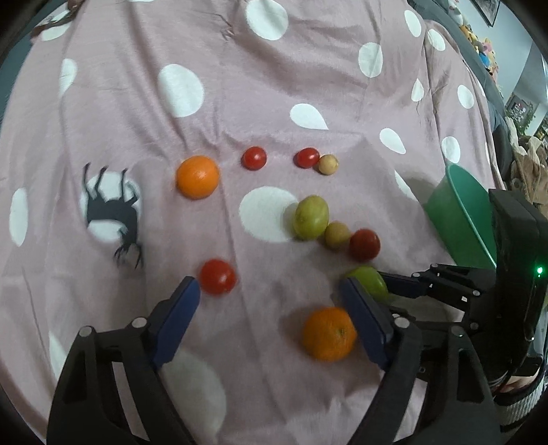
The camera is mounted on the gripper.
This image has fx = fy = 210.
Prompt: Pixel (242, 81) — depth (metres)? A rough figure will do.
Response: ~0.24 metres.

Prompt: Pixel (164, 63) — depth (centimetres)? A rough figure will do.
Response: ~17 centimetres.

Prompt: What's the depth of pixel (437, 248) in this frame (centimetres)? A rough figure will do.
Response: ~19 centimetres.

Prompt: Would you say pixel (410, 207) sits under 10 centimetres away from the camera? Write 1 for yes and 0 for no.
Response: 0

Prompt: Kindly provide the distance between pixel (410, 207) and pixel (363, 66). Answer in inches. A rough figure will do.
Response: ~10 inches.

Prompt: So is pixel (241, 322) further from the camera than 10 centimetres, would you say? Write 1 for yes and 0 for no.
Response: 1

